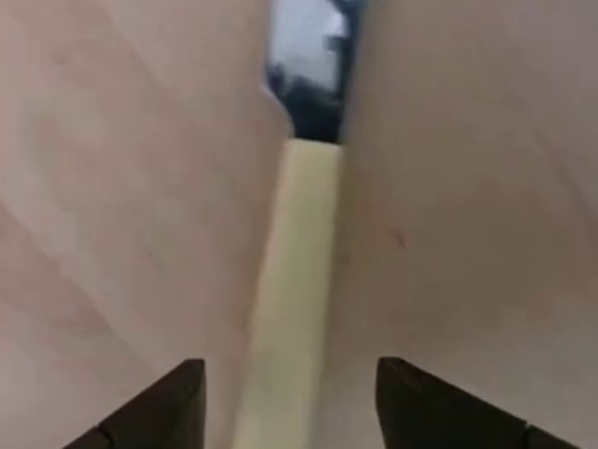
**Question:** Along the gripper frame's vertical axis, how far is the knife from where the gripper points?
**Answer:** up 68 millimetres

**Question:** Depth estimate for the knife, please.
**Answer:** approximately 91 millimetres

